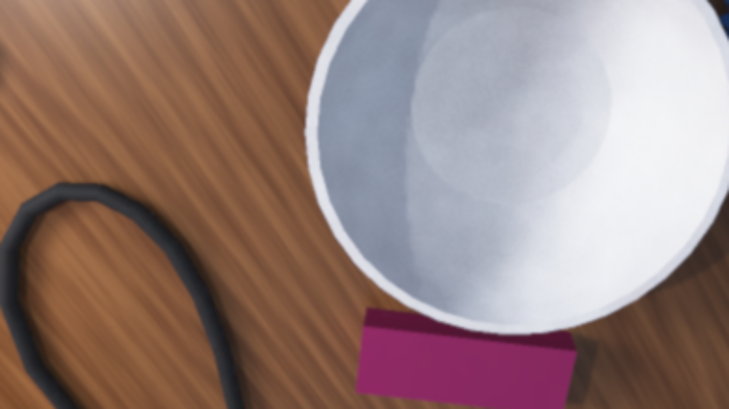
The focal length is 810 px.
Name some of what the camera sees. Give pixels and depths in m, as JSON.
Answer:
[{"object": "block", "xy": [464, 363], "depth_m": 0.282}, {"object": "bowl", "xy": [524, 122], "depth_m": 0.261}]

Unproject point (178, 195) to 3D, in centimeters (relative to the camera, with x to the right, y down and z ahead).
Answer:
(-6.3, -0.3, 28.4)

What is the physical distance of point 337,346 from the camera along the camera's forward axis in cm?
30.0

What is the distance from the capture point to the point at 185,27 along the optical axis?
26.4cm

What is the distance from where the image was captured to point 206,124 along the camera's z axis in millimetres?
274

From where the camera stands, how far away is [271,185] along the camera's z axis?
280mm

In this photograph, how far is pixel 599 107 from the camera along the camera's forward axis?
0.256 meters

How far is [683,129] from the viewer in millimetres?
238

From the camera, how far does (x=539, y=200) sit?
26.8 cm

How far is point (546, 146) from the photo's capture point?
263mm

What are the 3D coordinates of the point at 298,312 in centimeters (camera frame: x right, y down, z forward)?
(-2.4, 4.0, 29.7)
